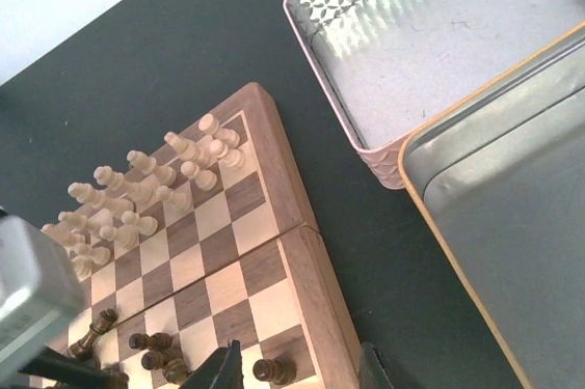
To reach the small chequered wooden chessboard located at (236, 268), the hand has to go left.
Depth-wise, along the approach, the small chequered wooden chessboard located at (236, 268) lies in front of the fingers by 0.163 m.
